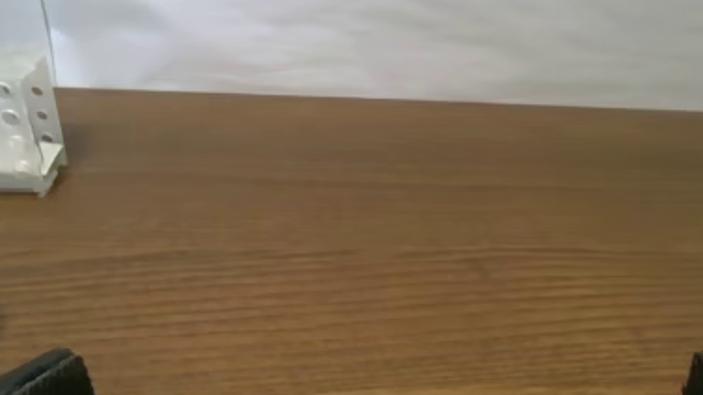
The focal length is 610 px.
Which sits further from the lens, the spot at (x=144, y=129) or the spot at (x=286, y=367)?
The spot at (x=144, y=129).
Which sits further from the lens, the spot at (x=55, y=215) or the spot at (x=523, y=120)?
The spot at (x=523, y=120).
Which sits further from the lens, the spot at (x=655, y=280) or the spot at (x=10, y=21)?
The spot at (x=10, y=21).
